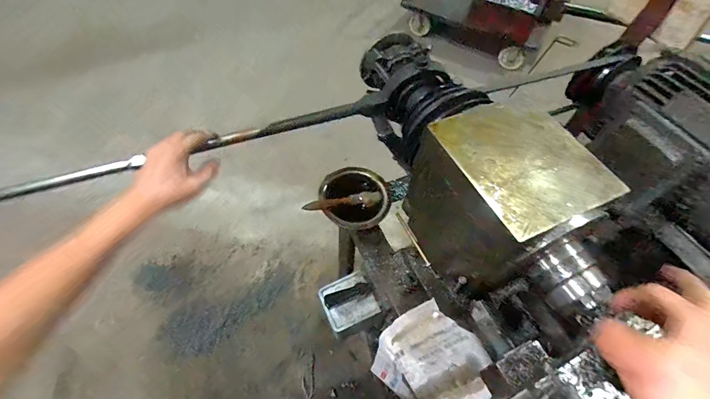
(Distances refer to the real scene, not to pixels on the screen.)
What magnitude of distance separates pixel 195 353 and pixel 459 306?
989 millimetres

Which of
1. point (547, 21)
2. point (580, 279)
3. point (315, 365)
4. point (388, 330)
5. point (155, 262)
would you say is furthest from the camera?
point (547, 21)

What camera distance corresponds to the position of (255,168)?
1.55 meters

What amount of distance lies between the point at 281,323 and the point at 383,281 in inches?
30.49

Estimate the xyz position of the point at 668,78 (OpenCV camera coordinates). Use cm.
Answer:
(47.5, -18.3, 52.6)

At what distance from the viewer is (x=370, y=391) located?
44.04 inches

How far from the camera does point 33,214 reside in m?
0.53

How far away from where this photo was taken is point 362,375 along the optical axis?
1139mm

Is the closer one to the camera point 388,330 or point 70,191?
point 70,191

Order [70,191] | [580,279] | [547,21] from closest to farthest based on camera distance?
1. [580,279]
2. [70,191]
3. [547,21]

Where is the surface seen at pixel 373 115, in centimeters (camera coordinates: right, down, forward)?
(3.0, -13.1, 54.5)

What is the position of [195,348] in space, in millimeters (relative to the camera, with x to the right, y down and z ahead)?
(-522, 489, 1135)

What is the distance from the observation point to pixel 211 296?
4.333ft

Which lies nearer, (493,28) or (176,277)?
(176,277)

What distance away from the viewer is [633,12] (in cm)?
74.2

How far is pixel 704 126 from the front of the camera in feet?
1.57

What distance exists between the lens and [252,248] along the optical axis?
1.42 m

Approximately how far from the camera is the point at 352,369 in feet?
3.79

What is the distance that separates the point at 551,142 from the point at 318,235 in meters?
1.10

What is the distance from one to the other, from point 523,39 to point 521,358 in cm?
215.6

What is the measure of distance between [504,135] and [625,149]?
24.5 centimetres

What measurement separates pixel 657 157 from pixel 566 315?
0.29 metres

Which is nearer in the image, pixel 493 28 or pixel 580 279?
pixel 580 279
